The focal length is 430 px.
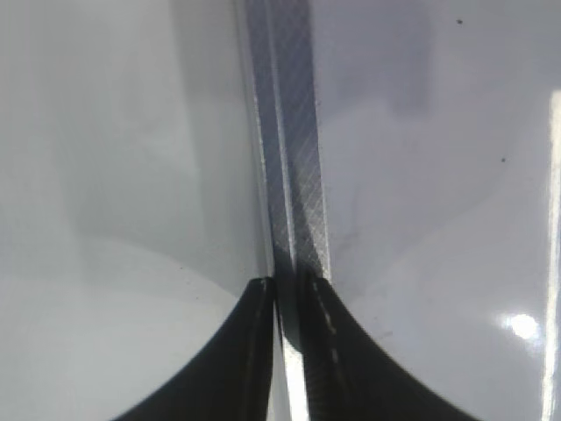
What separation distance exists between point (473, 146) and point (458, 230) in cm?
2.5

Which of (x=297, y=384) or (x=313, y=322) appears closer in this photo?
(x=313, y=322)

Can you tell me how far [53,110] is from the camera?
0.105 meters

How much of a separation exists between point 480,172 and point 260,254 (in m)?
0.067

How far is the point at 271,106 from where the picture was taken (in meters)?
0.109

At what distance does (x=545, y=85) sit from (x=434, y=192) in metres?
0.043

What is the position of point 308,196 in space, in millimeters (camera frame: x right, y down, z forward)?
(7, 0, 116)

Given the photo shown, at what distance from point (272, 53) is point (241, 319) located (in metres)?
0.063

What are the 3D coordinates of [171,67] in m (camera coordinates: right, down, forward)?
(-0.027, -0.032, 0.107)

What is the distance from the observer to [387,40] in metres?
0.111

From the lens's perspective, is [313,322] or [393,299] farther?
[393,299]

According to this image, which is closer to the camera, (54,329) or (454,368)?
(54,329)

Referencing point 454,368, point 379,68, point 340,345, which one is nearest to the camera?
point 340,345

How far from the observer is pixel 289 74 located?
0.354ft

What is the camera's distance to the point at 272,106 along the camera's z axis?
0.356ft

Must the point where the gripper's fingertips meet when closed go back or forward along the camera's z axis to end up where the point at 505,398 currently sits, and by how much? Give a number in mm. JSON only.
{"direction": "forward", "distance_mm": 26}

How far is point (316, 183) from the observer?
0.379ft

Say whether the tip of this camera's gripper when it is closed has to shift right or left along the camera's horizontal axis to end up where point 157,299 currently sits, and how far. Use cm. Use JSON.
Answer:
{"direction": "left", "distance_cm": 3.7}

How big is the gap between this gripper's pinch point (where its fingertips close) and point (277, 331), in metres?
0.010

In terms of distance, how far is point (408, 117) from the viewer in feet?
0.384

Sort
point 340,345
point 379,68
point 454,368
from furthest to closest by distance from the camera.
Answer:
point 454,368 > point 379,68 > point 340,345

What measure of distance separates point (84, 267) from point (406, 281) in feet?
0.297

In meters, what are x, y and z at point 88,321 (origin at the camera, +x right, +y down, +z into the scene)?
(-0.053, 0.034, 0.119)

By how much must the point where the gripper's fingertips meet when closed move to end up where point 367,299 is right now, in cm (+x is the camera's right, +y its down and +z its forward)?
(2.3, -0.1, 0.7)

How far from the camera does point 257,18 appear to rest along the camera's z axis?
0.341 feet

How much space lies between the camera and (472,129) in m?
0.121

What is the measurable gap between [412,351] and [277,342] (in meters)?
0.043
